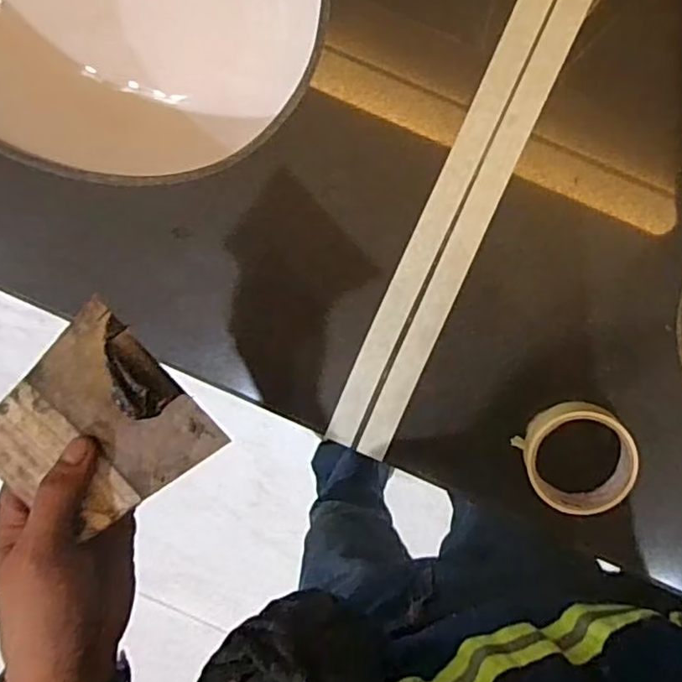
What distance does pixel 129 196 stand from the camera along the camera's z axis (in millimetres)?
536

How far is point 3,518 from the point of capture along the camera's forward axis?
1.177ft

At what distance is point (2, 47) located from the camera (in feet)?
2.08

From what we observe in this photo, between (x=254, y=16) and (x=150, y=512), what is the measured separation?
1.20 m

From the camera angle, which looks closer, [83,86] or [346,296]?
[346,296]

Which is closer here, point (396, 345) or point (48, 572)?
point (48, 572)

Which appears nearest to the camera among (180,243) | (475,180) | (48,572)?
(48,572)

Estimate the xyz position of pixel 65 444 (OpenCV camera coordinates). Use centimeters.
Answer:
(-15.1, 5.5, 36.0)

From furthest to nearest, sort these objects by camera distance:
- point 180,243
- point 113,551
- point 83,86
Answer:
point 83,86, point 180,243, point 113,551

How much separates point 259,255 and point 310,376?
0.370ft

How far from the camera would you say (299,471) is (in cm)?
149.6

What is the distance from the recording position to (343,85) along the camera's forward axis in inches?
18.62

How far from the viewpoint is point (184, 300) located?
0.55m

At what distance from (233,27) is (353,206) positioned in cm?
29.9

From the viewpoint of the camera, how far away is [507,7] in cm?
44.2

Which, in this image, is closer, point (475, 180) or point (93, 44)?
point (475, 180)

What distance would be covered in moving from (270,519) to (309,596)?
1.06m

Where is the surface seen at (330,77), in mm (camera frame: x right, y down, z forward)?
(-9, -211, 473)

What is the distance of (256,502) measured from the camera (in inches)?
60.10

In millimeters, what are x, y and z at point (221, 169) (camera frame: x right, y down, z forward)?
(-100, -147, 518)

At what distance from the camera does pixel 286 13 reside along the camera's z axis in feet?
2.07

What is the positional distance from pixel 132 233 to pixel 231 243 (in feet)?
0.29

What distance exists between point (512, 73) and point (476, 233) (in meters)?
0.13
